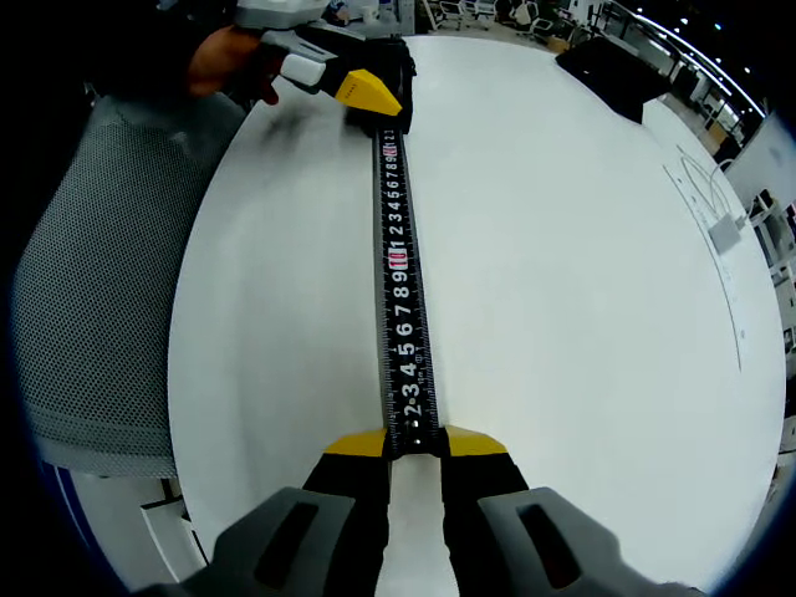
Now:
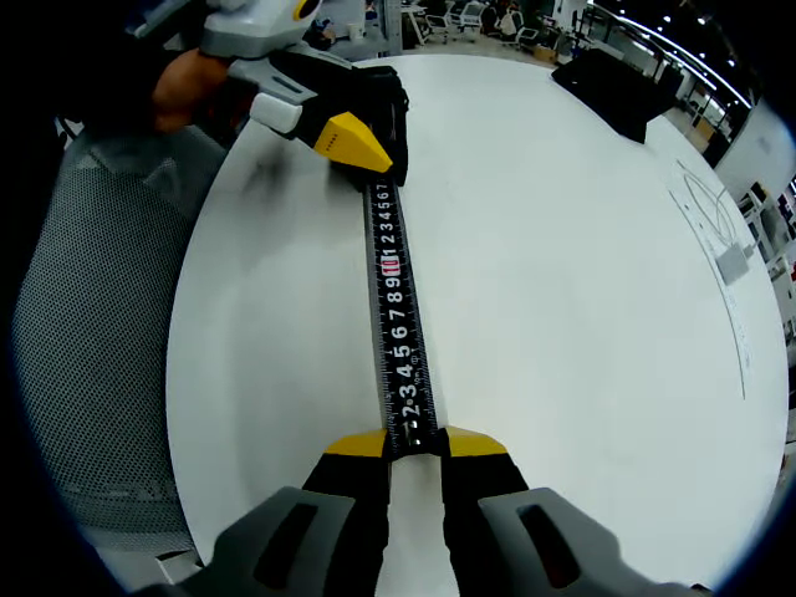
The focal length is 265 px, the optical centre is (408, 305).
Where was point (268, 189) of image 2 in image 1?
[285, 140]
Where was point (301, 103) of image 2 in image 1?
[325, 61]
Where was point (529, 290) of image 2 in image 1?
[517, 224]
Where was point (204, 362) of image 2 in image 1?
[212, 283]
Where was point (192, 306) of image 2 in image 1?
[206, 238]
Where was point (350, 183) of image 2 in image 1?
[361, 132]
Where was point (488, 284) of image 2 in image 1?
[479, 216]
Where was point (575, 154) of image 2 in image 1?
[570, 128]
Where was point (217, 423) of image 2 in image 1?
[216, 338]
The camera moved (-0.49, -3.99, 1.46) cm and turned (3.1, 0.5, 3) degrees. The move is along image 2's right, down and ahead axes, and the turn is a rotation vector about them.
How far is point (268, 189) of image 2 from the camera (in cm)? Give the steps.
In image 1: (285, 140)
Lens distortion: too large to triangulate
Estimated depth ~ 19.9 cm
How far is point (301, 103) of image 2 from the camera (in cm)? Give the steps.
In image 1: (325, 61)
Lens distortion: too large to triangulate
Estimated depth ~ 11.3 cm
